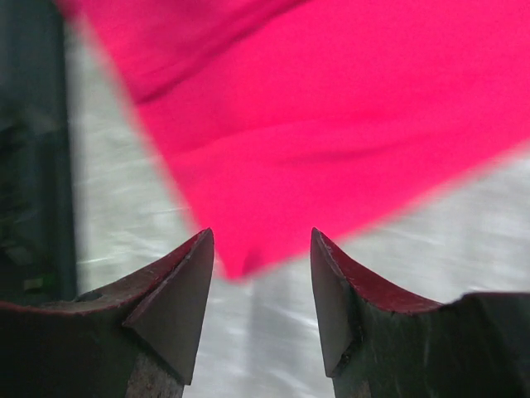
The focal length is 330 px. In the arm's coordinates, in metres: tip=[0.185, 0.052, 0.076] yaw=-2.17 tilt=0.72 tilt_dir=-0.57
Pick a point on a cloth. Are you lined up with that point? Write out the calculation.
Cloth: pixel (293, 116)
Going straight down, the gripper lands at: (267, 210)
Gap right in the picture ≈ 0.016 m
Gap up in the picture ≈ 0.060 m
Picture right, in the arm's axes = (cos(yaw), sin(yaw)) = (cos(-2.17), sin(-2.17)) = (-0.564, -0.826)
Picture up, in the arm's axes = (-sin(yaw), cos(yaw)) = (0.826, -0.564)
Move = gap right * picture right + gap up * picture up = 0.016 * (-0.564, -0.826) + 0.060 * (0.826, -0.564) = (0.041, -0.047) m
Goal = tip + move = (0.185, 0.052) + (0.041, -0.047) = (0.226, 0.005) m
Length of the move = sqrt(0.041^2 + (-0.047)^2) = 0.062 m
Lined up (within 0.02 m)? 0.062 >= 0.02, so no
